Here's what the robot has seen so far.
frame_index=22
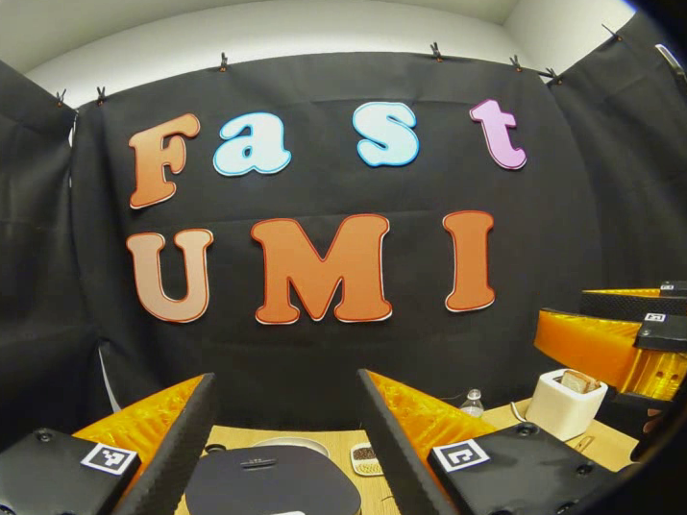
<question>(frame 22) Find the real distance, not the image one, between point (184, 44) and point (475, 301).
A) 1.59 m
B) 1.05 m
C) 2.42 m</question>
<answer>A) 1.59 m</answer>
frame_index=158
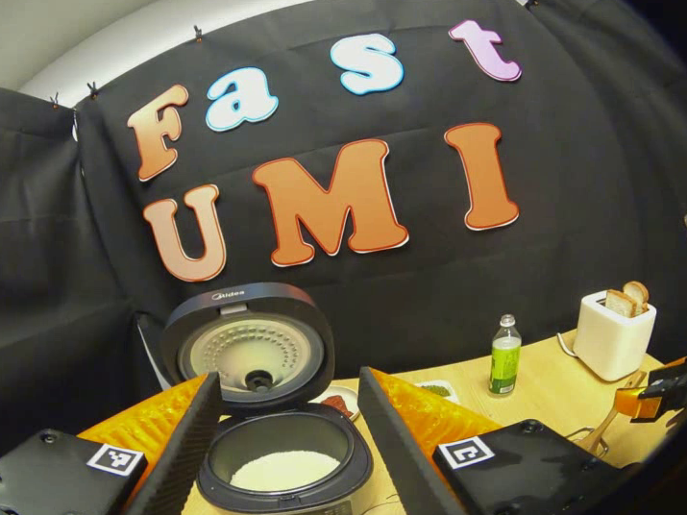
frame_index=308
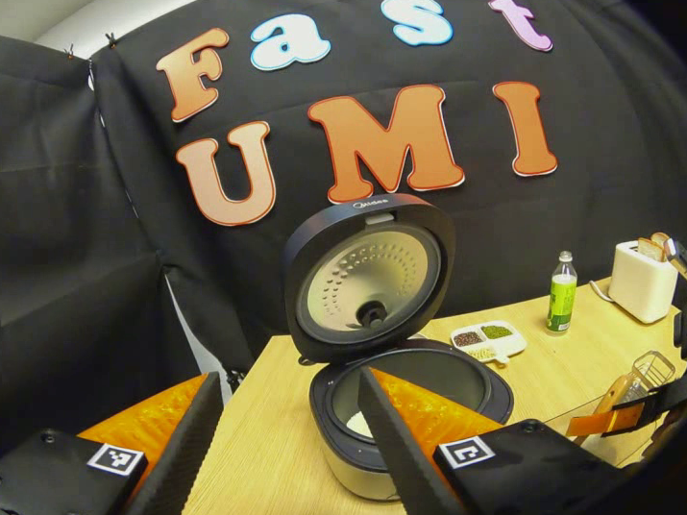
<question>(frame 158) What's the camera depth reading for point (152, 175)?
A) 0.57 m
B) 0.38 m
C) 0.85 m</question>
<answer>C) 0.85 m</answer>
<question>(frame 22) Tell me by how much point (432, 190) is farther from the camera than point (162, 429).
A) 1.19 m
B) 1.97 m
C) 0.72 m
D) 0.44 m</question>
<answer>C) 0.72 m</answer>
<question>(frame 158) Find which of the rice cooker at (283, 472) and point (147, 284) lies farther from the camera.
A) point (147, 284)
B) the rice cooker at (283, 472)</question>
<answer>A) point (147, 284)</answer>
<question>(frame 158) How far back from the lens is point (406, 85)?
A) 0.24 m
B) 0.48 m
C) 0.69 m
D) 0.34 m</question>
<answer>C) 0.69 m</answer>
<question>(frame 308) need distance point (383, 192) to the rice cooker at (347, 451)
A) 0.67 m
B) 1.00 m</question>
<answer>A) 0.67 m</answer>
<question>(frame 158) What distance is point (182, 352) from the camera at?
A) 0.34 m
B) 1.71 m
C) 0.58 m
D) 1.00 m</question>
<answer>A) 0.34 m</answer>
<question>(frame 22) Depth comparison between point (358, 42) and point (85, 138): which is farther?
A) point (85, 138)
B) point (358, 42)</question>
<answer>B) point (358, 42)</answer>
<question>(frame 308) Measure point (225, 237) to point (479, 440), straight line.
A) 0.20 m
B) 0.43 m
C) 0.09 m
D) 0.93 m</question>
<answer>D) 0.93 m</answer>
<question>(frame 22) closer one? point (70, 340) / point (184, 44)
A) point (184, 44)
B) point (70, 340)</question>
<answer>B) point (70, 340)</answer>
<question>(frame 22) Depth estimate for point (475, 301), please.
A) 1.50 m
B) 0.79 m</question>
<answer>B) 0.79 m</answer>
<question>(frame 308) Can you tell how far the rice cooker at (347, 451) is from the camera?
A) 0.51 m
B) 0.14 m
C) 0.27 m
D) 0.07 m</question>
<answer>C) 0.27 m</answer>
